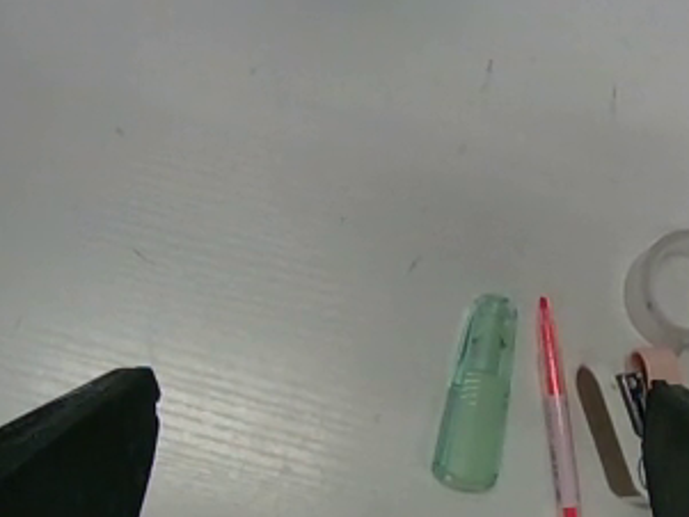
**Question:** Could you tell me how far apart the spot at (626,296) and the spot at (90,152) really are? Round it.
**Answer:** Measured in 3D, the distance from the spot at (626,296) to the spot at (90,152) is 25 centimetres.

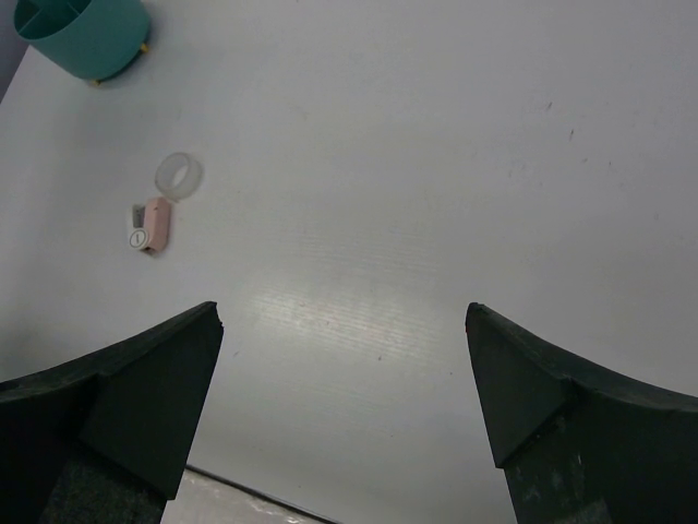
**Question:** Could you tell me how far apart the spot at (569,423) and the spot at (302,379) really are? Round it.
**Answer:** Measured in 3D, the distance from the spot at (569,423) to the spot at (302,379) is 34 centimetres.

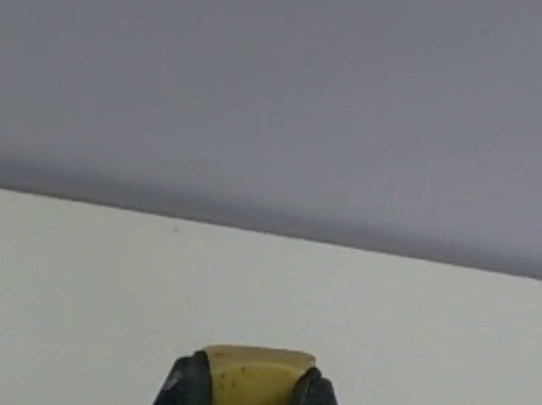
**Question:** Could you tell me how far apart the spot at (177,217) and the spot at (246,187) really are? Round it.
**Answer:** Measured in 3D, the distance from the spot at (177,217) to the spot at (246,187) is 4 centimetres.

